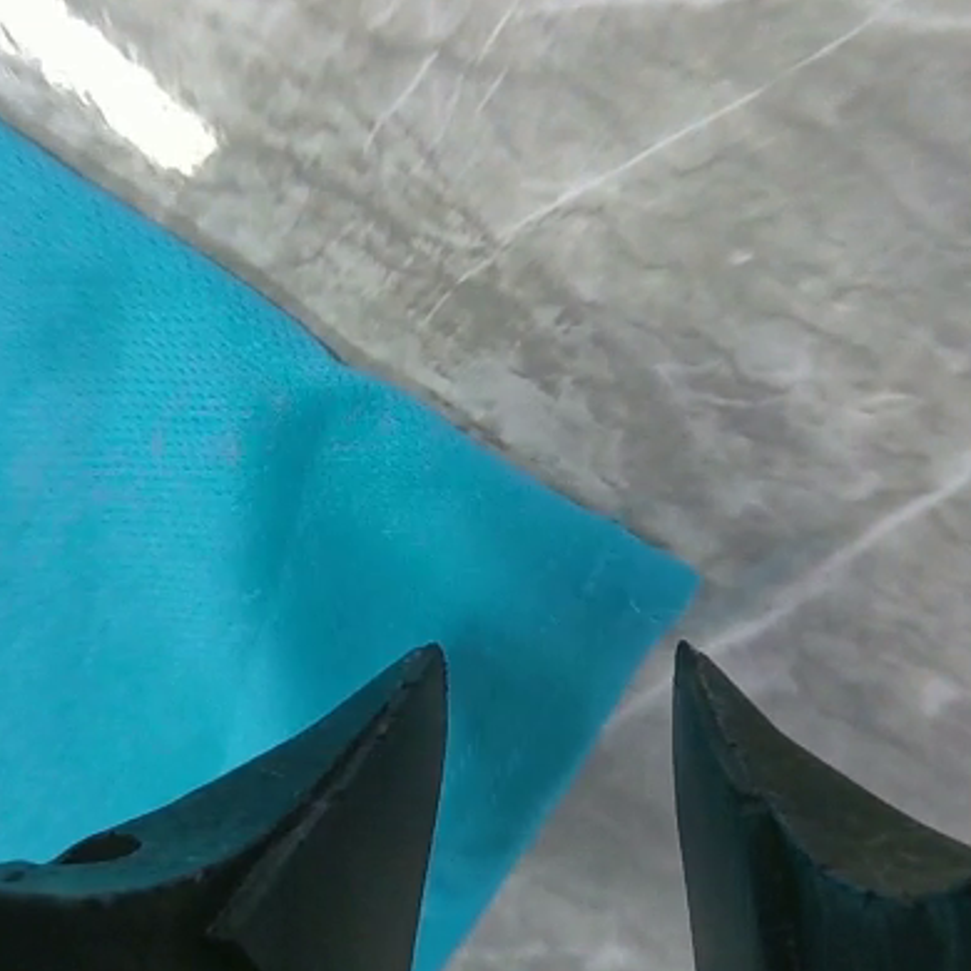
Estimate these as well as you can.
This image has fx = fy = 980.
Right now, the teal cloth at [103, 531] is three inches from the gripper tips.
